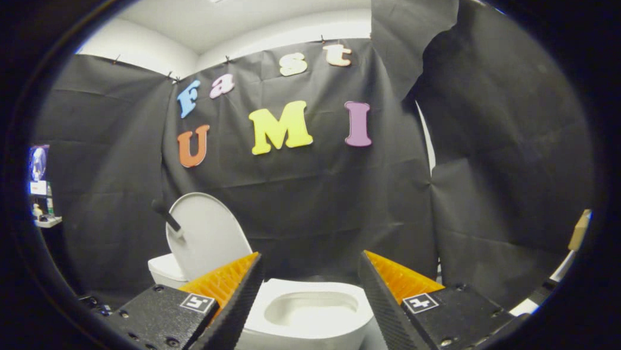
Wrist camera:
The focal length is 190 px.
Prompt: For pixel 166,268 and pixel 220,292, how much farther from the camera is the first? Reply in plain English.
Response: 297 millimetres behind.

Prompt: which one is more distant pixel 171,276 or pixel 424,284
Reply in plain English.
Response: It's pixel 171,276.

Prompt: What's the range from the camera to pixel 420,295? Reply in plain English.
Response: About 63 millimetres from the camera.

